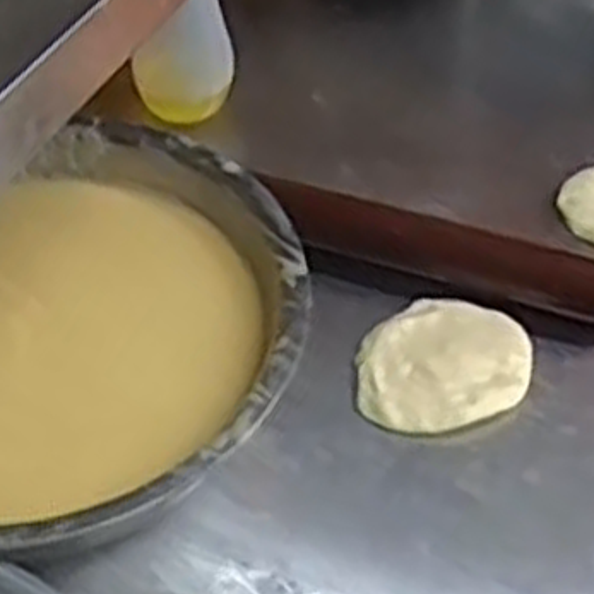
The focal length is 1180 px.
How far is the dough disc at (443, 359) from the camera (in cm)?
70.5
